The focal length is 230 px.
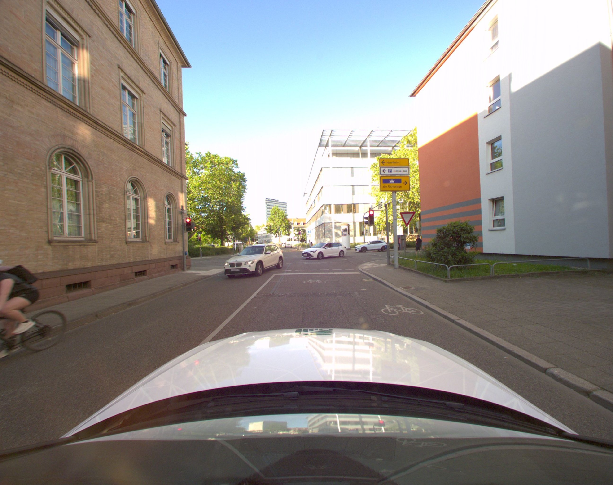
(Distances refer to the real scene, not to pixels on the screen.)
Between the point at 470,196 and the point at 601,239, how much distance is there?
5.69m

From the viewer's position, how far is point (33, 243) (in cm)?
597

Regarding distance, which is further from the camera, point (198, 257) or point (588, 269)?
point (198, 257)

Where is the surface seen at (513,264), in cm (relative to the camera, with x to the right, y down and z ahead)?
(754, 85, 855)

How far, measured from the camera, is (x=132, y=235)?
1010cm

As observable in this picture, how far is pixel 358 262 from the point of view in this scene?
15.9 metres

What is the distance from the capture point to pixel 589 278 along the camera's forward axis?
6.71 m

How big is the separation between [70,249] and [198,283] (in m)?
4.24

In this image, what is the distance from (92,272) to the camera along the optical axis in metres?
7.61

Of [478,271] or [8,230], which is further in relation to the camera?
[478,271]

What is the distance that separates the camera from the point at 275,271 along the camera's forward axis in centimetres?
1260

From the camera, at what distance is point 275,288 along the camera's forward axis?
7761 millimetres

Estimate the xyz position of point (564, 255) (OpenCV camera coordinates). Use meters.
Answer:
(9.29, 0.53, 8.40)

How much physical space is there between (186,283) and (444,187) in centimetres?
1544

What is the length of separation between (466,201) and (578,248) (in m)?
5.45

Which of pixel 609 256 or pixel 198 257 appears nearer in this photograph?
pixel 609 256

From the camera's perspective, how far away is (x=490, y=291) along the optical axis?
599 centimetres

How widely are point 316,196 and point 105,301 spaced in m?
53.3

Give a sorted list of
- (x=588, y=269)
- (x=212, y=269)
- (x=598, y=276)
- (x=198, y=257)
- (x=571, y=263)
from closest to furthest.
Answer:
1. (x=598, y=276)
2. (x=588, y=269)
3. (x=571, y=263)
4. (x=212, y=269)
5. (x=198, y=257)

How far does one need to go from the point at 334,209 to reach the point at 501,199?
1445 inches

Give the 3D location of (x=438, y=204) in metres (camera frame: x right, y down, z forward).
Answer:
(8.43, -2.39, 15.19)

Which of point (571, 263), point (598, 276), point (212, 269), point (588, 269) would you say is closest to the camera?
point (598, 276)

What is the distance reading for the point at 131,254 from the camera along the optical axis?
965 cm
